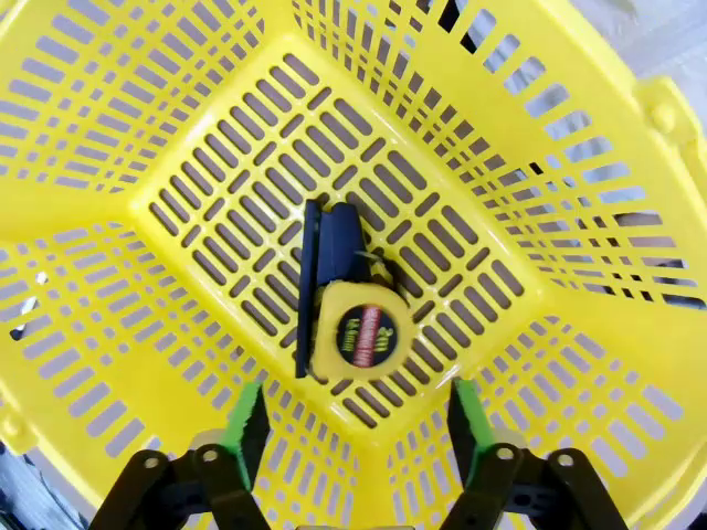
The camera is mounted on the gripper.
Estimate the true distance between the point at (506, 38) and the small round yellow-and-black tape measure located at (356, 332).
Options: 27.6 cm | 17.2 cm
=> 17.2 cm
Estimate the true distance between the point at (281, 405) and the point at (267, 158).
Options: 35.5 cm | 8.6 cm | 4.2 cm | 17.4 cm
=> 17.4 cm
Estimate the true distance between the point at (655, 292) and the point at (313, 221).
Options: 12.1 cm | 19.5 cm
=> 19.5 cm
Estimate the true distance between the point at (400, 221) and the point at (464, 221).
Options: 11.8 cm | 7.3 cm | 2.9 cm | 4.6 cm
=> 4.6 cm
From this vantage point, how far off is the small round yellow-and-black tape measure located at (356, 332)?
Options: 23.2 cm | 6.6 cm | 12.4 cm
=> 23.2 cm
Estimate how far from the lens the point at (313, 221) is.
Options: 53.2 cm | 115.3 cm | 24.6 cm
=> 24.6 cm
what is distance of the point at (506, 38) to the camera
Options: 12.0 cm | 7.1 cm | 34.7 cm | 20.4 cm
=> 12.0 cm
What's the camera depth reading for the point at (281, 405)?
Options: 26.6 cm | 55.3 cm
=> 26.6 cm
